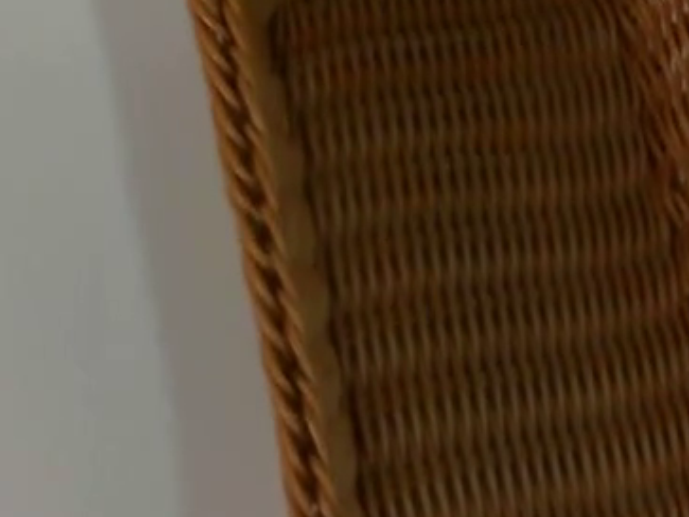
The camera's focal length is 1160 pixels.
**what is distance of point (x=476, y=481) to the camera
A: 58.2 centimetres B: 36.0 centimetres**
B: 36.0 centimetres

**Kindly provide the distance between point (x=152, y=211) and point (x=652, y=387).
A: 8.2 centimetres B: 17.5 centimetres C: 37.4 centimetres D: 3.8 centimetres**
B: 17.5 centimetres

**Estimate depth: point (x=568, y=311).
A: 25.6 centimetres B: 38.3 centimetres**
B: 38.3 centimetres

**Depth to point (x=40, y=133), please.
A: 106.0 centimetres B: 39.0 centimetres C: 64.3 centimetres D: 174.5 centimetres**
B: 39.0 centimetres

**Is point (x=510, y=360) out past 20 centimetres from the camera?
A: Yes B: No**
A: Yes

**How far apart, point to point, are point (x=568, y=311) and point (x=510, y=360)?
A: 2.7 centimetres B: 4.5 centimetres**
A: 2.7 centimetres

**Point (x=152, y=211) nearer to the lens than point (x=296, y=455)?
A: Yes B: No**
B: No

